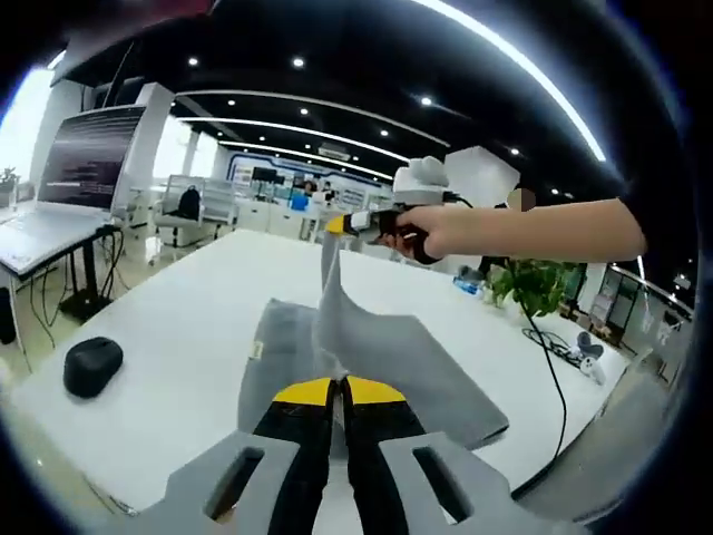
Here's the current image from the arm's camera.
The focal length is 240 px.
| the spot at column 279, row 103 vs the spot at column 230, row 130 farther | The spot at column 230, row 130. |
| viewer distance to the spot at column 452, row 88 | 2.3 metres. |
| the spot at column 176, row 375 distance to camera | 0.2 metres. |
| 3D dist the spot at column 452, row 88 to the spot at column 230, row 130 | 5.5 metres. |
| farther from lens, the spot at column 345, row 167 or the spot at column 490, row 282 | The spot at column 345, row 167. |
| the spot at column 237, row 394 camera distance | 0.2 metres. |
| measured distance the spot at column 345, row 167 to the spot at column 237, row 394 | 5.8 metres. |
